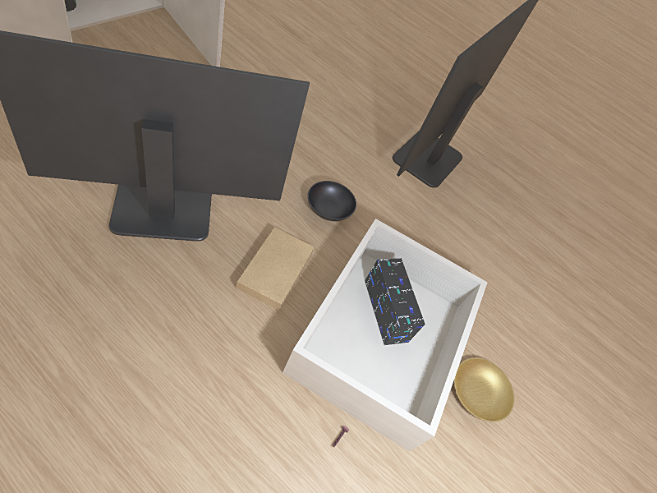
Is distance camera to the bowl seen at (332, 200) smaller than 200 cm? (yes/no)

yes

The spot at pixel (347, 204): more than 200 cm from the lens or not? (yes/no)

no

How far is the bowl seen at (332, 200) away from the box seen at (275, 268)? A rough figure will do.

about 30 cm

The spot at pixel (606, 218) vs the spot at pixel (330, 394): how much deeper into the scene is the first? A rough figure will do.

about 61 cm

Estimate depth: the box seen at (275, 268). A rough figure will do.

about 108 cm

